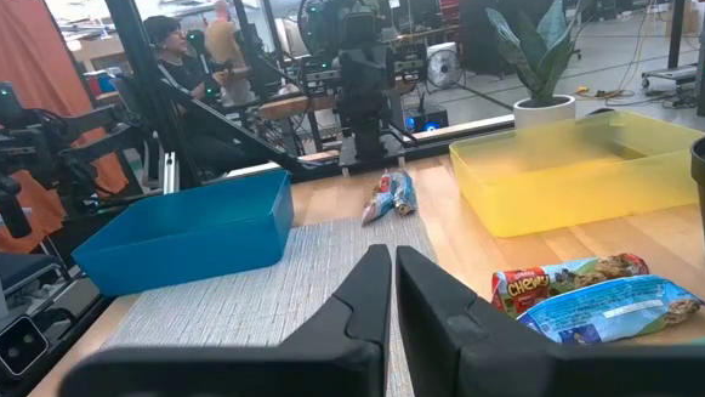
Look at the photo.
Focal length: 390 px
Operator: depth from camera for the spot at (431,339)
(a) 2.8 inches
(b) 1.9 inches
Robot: a
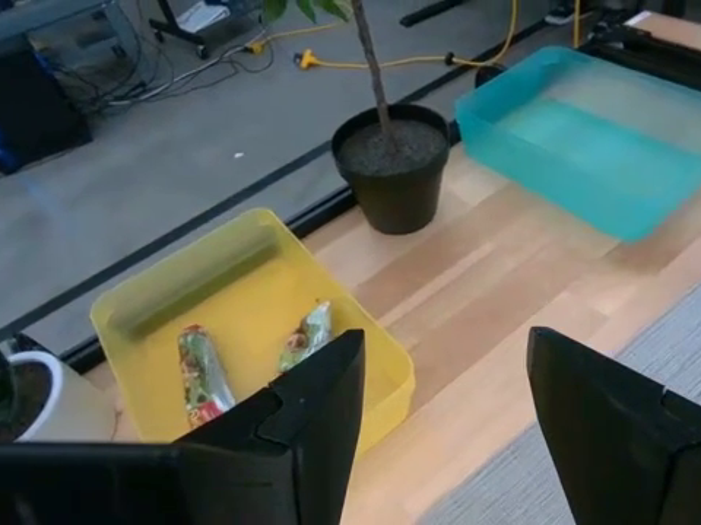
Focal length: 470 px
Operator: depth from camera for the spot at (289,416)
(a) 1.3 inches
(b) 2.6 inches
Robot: b
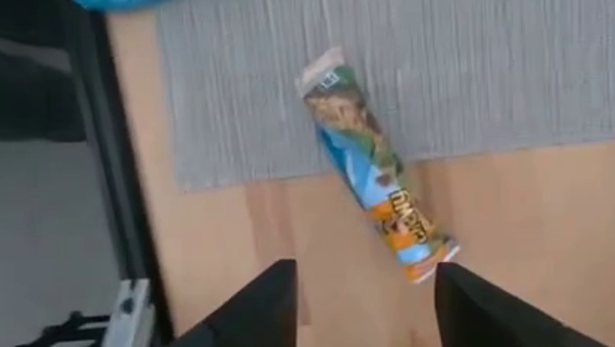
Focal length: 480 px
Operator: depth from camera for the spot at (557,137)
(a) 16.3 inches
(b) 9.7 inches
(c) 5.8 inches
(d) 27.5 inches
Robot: b
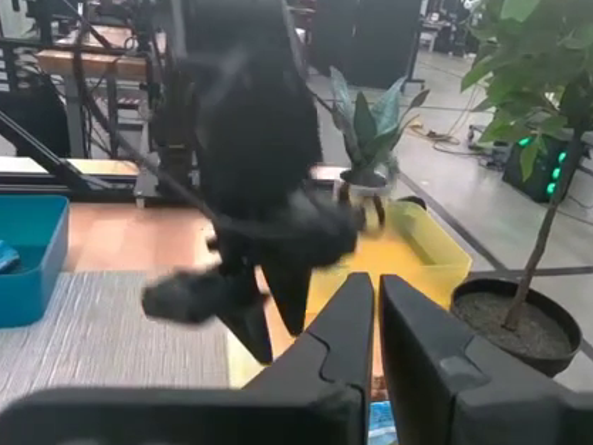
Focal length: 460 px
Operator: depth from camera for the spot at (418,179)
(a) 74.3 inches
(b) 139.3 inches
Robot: b
